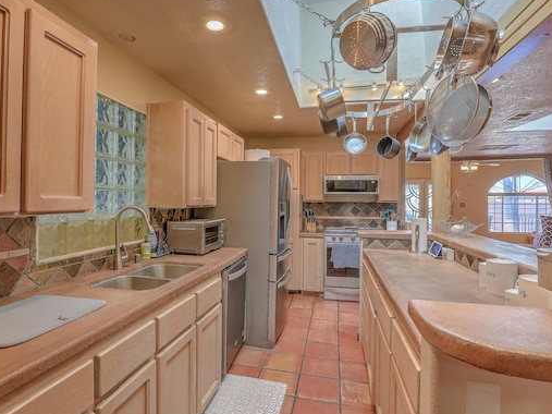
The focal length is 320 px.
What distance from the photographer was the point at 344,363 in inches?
110

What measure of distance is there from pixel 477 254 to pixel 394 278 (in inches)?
23.4

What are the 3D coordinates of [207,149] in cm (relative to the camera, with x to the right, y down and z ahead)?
(-61, -51, 282)

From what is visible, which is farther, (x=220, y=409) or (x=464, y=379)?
(x=220, y=409)

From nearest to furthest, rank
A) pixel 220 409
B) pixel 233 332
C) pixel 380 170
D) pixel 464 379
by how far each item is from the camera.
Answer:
1. pixel 464 379
2. pixel 220 409
3. pixel 233 332
4. pixel 380 170

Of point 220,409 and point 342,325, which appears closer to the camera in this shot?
point 220,409

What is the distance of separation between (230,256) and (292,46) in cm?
207

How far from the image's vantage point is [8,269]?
1.38 meters

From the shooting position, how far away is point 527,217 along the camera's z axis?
1004 cm

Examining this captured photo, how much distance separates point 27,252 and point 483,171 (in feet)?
37.7

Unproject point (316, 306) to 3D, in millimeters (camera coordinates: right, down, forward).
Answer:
(502, 1281, 4266)

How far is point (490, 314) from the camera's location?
782mm

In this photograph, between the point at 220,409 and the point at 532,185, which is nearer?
the point at 220,409

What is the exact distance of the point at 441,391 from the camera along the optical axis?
0.83m

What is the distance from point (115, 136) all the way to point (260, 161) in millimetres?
1306

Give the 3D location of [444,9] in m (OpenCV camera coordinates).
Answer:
(1.47, -1.73, 2.94)

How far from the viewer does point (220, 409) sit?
2104 millimetres

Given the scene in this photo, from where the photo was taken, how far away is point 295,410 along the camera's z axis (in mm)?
2154

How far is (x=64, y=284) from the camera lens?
162 cm

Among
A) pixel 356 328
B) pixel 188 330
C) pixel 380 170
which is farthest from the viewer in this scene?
pixel 380 170

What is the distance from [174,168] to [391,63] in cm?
163

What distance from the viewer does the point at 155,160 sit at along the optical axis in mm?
2469

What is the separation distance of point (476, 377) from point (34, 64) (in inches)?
67.3
